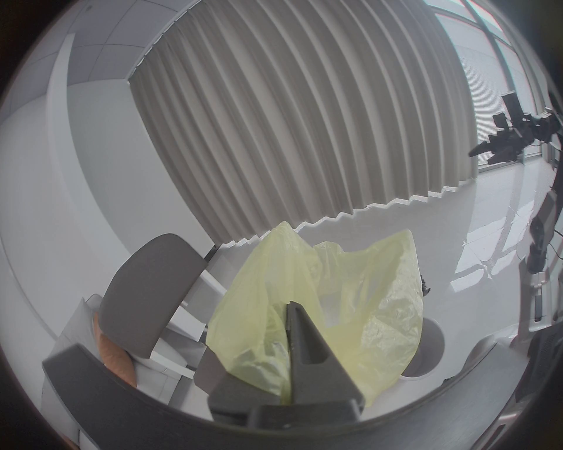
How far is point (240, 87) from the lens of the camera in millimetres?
1035

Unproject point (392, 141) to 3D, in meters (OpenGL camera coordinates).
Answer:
(0.925, 0.697, -1.007)

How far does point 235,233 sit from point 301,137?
142.6cm

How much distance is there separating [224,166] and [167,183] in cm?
88.2

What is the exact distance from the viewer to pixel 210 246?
2061 millimetres

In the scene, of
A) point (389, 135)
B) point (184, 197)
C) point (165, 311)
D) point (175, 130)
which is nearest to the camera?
point (165, 311)

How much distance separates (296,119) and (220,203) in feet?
4.120

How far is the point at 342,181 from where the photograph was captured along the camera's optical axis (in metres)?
1.304

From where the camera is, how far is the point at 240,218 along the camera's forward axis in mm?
1819

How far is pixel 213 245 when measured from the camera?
2.117m

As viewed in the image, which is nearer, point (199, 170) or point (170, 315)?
point (170, 315)

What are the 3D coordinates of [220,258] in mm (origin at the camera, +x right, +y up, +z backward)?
(-833, -450, -1921)

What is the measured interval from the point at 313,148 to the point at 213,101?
3.480ft

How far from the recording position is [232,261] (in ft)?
5.725

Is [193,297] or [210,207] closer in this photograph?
[193,297]

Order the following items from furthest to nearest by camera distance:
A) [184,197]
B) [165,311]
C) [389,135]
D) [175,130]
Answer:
[184,197] → [175,130] → [389,135] → [165,311]

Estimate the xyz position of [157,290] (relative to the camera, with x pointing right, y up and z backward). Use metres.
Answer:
(-0.370, -0.194, -0.347)

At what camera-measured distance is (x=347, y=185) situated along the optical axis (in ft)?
4.484

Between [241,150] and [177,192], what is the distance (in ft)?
3.597

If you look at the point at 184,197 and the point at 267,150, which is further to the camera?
the point at 184,197

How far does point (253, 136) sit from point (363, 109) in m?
0.955

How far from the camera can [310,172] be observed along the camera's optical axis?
138.0 cm

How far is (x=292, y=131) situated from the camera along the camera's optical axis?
1.220 metres
